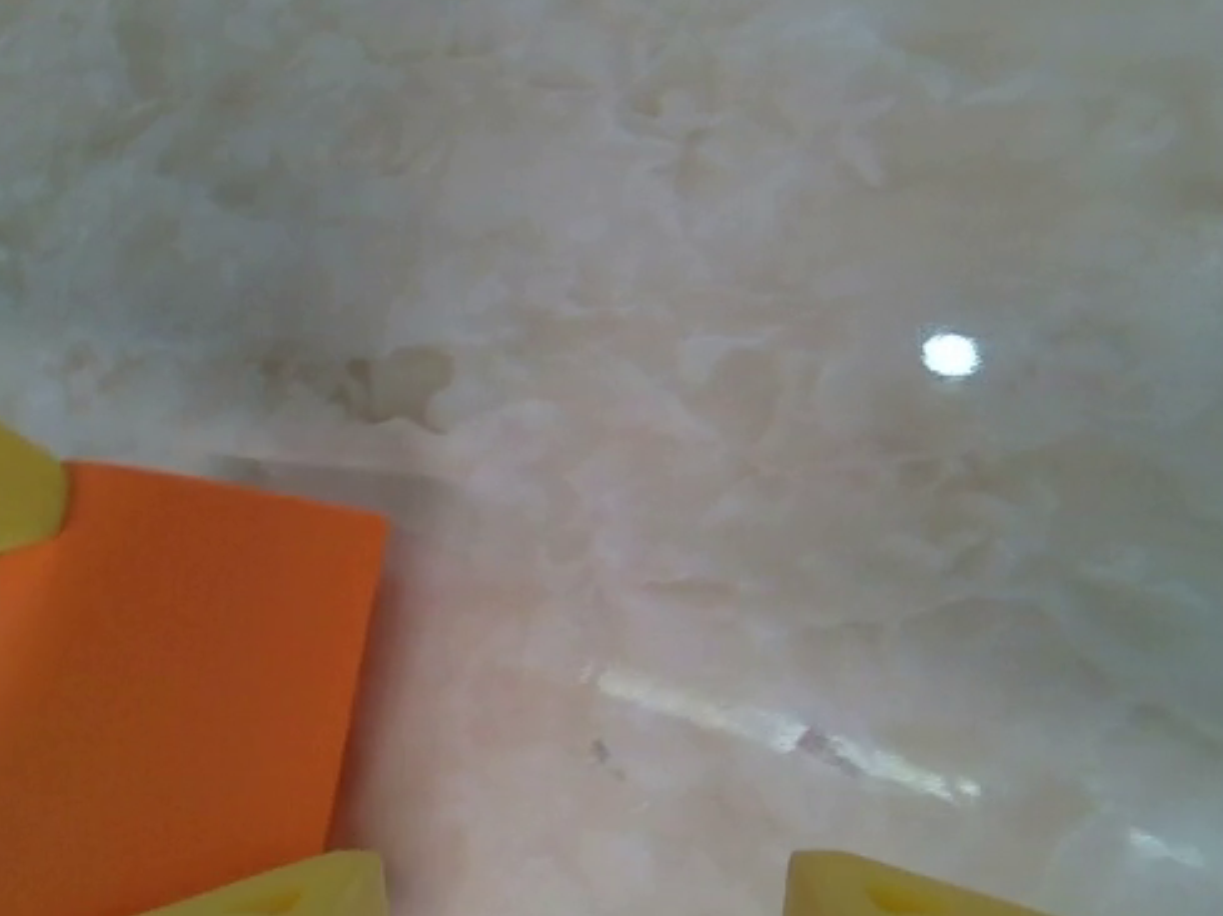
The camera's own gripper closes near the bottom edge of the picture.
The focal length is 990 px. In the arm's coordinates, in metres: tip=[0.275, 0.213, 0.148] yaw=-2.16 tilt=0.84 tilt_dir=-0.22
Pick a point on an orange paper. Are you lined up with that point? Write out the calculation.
Orange paper: pixel (176, 641)
Spot straight below the gripper: (823, 867)
Offset right in the picture ≈ -0.112 m
Offset up in the picture ≈ 0.045 m
Picture right, in the arm's axes = (cos(yaw), sin(yaw)) = (cos(-2.16), sin(-2.16)) = (-0.556, -0.831)
Picture up, in the arm's axes = (-sin(yaw), cos(yaw)) = (0.831, -0.556)
Move = offset right × picture right + offset up × picture up = -0.112 × (-0.556, -0.831) + 0.045 × (0.831, -0.556) = (0.100, 0.068) m
New position = tip + move = (0.275, 0.213) + (0.100, 0.068) = (0.375, 0.281) m
Distance to move = √(0.100² + 0.068²) = 0.121 m
Lined up (within 0.02 m)? 0.121 ≥ 0.02, so no
